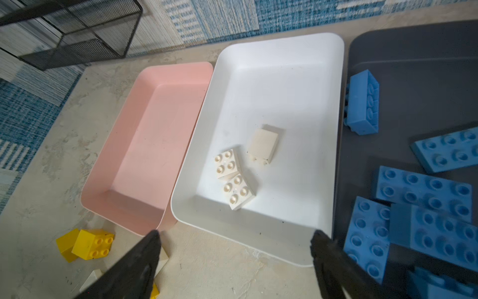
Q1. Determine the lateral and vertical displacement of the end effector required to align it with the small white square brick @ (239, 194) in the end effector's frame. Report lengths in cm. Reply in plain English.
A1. In the end effector's frame, pointing the fingers straight at the small white square brick @ (239, 194) calls for a shift of 1 cm to the right and 6 cm down.

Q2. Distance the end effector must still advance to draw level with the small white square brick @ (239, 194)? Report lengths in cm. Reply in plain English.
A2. Moving straight along its axis, the tool tip reaches the level of the small white square brick @ (239, 194) after 10 cm.

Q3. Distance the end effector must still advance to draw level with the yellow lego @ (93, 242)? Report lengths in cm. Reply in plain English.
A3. Moving straight along its axis, the tool tip reaches the level of the yellow lego @ (93, 242) after 11 cm.

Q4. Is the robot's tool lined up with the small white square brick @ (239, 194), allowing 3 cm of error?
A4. no

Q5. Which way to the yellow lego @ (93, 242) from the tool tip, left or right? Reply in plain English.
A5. From the hand's current position, the yellow lego @ (93, 242) is to the left.

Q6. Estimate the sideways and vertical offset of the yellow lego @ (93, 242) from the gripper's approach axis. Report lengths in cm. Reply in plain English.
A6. To center the yellow lego @ (93, 242) on the tool axis, the gripper moves 21 cm to the left and 15 cm down.

